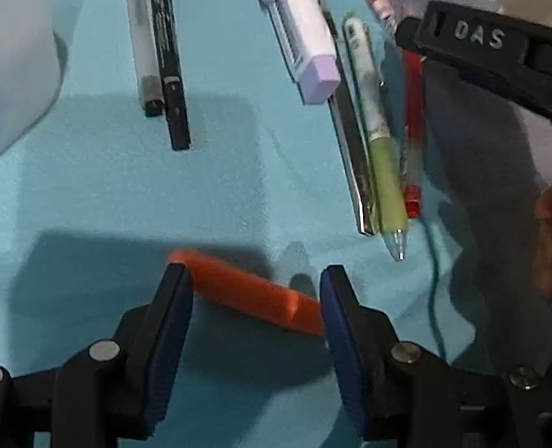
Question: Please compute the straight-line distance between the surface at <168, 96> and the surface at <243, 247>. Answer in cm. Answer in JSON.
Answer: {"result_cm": 6.7}

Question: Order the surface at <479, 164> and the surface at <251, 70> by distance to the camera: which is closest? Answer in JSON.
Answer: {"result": "surface at <251, 70>"}

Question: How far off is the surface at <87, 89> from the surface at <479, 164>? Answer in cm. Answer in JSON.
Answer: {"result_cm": 20.1}

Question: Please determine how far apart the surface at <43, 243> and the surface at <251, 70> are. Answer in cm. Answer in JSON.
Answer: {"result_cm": 11.6}

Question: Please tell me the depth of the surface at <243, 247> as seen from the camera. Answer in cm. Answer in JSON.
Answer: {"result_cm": 14.9}

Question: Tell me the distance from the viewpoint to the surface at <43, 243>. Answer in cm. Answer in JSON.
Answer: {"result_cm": 12.5}

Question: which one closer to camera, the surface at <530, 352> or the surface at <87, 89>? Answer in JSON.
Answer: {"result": "surface at <87, 89>"}

